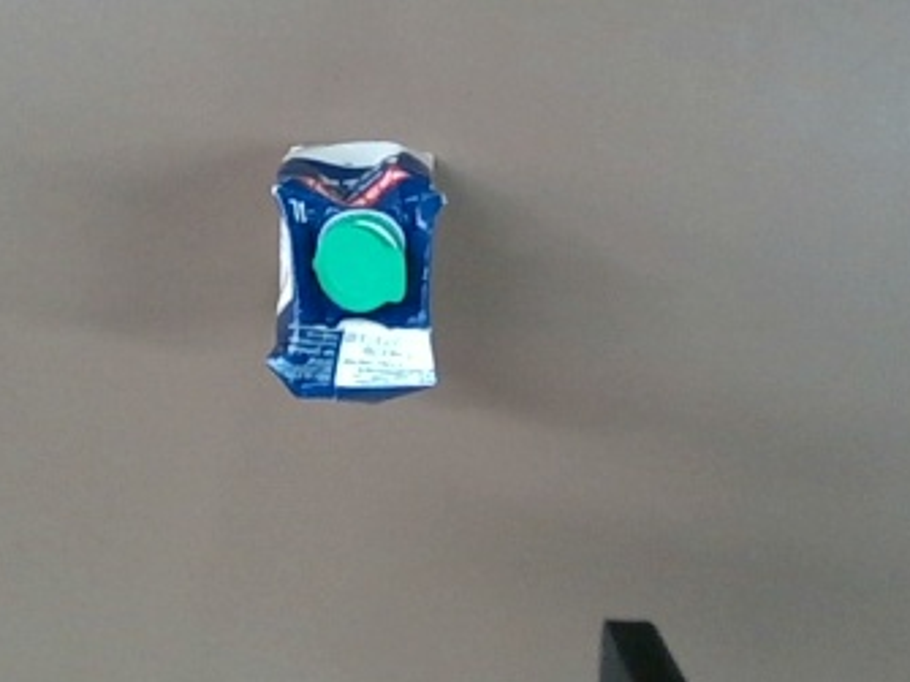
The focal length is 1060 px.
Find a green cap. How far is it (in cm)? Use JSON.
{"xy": [359, 245], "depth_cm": 35.6}
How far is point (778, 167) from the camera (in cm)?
54.5
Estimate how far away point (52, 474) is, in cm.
58.4
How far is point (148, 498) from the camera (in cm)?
58.4
